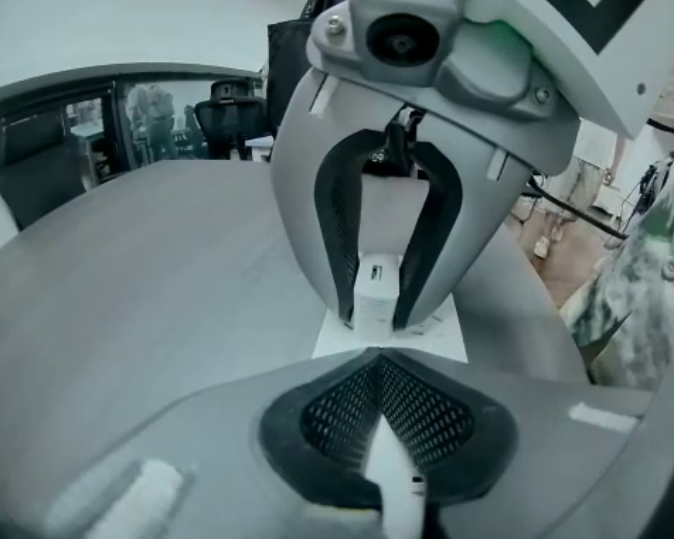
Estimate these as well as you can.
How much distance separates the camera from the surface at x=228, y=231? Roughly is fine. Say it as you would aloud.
two hundred forty-one millimetres
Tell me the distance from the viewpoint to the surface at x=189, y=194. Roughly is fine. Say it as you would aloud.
three hundred thirty-five millimetres
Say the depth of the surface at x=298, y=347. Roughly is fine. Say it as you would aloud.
one hundred thirty-three millimetres
